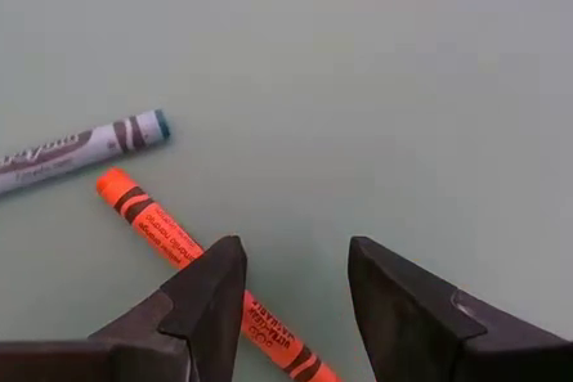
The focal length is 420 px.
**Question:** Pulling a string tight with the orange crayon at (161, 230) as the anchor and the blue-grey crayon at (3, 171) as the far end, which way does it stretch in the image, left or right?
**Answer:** left

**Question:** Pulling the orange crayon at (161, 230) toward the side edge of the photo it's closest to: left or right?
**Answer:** left

